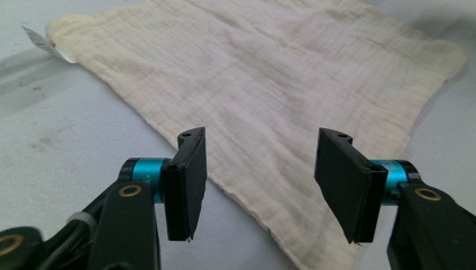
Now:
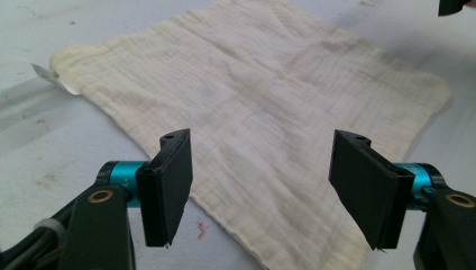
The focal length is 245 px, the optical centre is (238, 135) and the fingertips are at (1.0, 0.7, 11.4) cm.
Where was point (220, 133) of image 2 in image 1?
[220, 98]
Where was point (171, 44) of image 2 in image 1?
[170, 15]
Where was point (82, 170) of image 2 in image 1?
[78, 134]
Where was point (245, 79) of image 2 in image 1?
[246, 46]
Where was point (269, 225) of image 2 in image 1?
[270, 186]
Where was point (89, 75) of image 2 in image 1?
[85, 44]
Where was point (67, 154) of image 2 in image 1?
[63, 119]
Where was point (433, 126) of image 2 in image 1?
[448, 92]
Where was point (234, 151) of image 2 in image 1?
[233, 115]
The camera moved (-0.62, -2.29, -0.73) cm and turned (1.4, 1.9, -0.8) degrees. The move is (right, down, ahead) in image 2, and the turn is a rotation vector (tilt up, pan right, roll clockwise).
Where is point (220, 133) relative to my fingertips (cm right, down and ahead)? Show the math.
Same point in image 1: (220, 98)
Lens distortion: small
Without the rotation = (220, 98) rotated by (-1.4, -1.9, 0.8) degrees = (212, 104)
Shift in y = 104 − 133 = -29 px
Pixels from centre = 104 − 135 = -31 px
Depth = (focal length × move down − pixels from centre × move ahead) ÷ shift = (245 × (-2.29) − (-31) × (-0.73)) ÷ (-29) = (-561.05 − 22.63) ÷ (-29) = -583.68 ÷ (-29) = 20.1 cm
Right of the camera = (x − centre x) × depth ÷ focal length = (220 − 238) × 20.1 ÷ 245 = -1.5 cm
Down from the camera = (y − centre y) × depth ÷ focal length = (133 − 135) × 20.1 ÷ 245 = -0.2 cm
Offset = (right, down, depth) − fingertips = (-1.5, -0.2, 20.1) − (1.0, 0.7, 11.4) = (-2.5, -0.9, 8.7) cm
Would closing now pinch that exact spot? no
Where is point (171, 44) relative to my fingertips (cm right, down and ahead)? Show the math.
Same point in image 1: (170, 15)
Lens distortion: small
Without the rotation = (170, 15) rotated by (-1.4, -1.9, 0.8) degrees = (164, 20)
Shift in y = 20 − 44 = -24 px
Pixels from centre = 20 − 135 = -115 px
Depth = (focal length × move down − pixels from centre × move ahead) ÷ shift = (245 × (-2.29) − (-115) × (-0.73)) ÷ (-24) = (-561.05 − 83.95) ÷ (-24) = -645 ÷ (-24) = 26.9 cm
Right of the camera = (x − centre x) × depth ÷ focal length = (171 − 238) × 26.9 ÷ 245 = -7.4 cm
Down from the camera = (y − centre y) × depth ÷ focal length = (44 − 135) × 26.9 ÷ 245 = -10.0 cm
Offset = (right, down, depth) − fingertips = (-7.4, -10.0, 26.9) − (1.0, 0.7, 11.4) = (-8.4, -10.7, 15.5) cm
Would closing now pinch that exact spot? no
